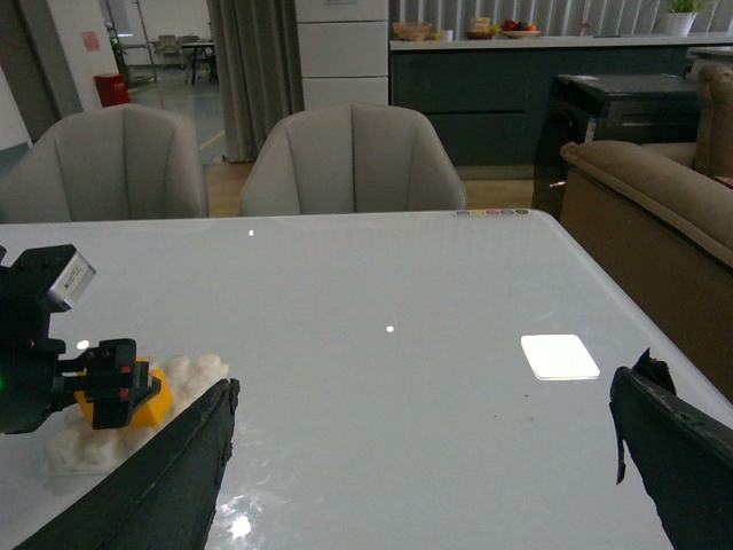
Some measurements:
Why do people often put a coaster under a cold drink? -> It keeps moisture from the glass from marking the surface below.
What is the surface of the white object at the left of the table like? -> It is bumpy, with rounded lumps.
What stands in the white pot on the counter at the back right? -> A green plant
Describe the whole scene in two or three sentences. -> A mostly empty, shiny white table fills the foreground, with black gripper parts reaching in and an orange object near a white one on the left. Two grey padded chairs stand behind the table and a brown sofa is on the right. Further back are a dark counter holding bowls and fruit, white drawers and a long curtain.
I'm trying to tell which is farther from the camera, the point at (715, 413) or the brown sofa @ (653, 195). -> The brown sofa @ (653, 195)
